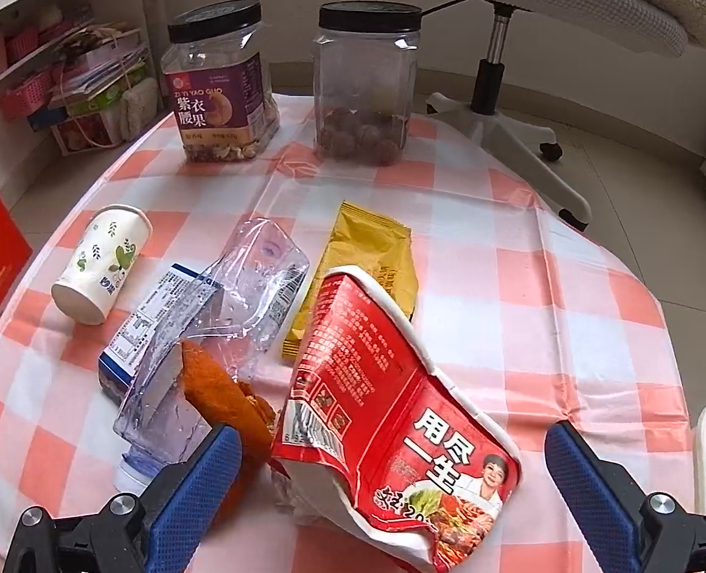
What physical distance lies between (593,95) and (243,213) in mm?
1258

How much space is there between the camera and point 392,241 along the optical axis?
0.285 m

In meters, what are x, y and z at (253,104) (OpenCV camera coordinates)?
(-0.104, -0.184, 0.340)

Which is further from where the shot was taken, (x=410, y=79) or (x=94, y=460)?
(x=410, y=79)

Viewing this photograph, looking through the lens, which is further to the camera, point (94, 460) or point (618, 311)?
point (618, 311)

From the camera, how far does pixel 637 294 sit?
268 mm

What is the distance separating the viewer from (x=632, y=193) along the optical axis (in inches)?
32.77

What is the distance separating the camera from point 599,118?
100.8 cm

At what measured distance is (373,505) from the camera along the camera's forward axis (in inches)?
5.01

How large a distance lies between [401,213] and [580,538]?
0.929ft

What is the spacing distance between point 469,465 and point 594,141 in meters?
1.279

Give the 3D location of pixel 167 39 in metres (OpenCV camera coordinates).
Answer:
(-0.643, -0.840, 0.945)

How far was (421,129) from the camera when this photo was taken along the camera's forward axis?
1.398 ft

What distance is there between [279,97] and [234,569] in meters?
0.533

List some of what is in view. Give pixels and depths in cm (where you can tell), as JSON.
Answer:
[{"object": "paper cup", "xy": [103, 266], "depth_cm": 23.2}, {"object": "yellow snack wrapper", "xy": [371, 266]}, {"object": "orange wrapper", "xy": [225, 393], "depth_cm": 16.5}, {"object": "crushed clear plastic bottle", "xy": [225, 320]}, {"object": "blue-white carton", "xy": [152, 320], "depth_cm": 23.0}, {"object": "crushed red noodle cup", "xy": [395, 430], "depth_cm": 15.5}]

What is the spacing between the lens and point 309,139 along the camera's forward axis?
0.393 m

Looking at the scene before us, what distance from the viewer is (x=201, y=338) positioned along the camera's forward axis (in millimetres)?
211

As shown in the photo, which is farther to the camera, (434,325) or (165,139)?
(165,139)
